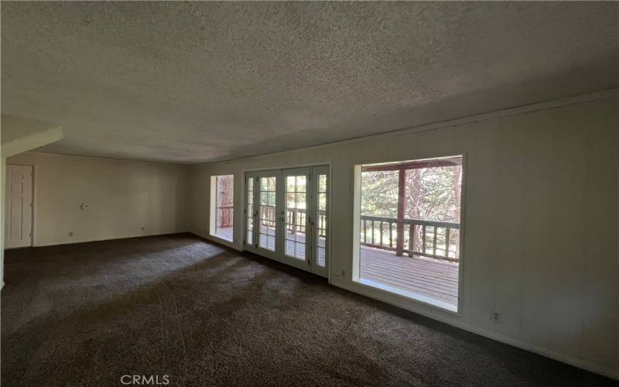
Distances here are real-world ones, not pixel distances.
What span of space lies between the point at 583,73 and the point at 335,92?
1.68 metres

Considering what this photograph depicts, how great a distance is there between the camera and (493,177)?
7.90 ft

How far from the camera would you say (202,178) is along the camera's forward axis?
7.22 m

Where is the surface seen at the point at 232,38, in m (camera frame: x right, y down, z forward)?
(-0.40, -0.82, 1.24)

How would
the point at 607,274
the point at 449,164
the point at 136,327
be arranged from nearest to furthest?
the point at 607,274 → the point at 136,327 → the point at 449,164

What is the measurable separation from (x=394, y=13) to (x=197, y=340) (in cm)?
298

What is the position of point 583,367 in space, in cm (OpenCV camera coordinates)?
(226, 143, 195)

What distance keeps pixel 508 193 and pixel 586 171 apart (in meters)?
0.53

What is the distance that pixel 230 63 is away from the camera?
1.49 meters

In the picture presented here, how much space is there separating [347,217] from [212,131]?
7.54 ft

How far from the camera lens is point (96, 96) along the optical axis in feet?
6.72

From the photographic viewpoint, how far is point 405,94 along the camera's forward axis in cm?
195

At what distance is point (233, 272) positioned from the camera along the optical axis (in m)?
4.26

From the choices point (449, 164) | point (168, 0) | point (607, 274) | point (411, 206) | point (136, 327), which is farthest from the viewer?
point (411, 206)

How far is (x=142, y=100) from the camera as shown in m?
2.12

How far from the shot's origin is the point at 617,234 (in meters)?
1.83

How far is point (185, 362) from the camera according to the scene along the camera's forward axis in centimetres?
203

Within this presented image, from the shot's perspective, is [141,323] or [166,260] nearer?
[141,323]

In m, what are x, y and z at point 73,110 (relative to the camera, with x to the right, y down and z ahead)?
(-2.42, -0.85, 2.42)

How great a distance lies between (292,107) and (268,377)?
2327 millimetres

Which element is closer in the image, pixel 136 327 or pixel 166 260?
pixel 136 327

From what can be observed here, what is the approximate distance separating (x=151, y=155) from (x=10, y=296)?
3.40 m

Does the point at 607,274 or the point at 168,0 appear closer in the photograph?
the point at 168,0
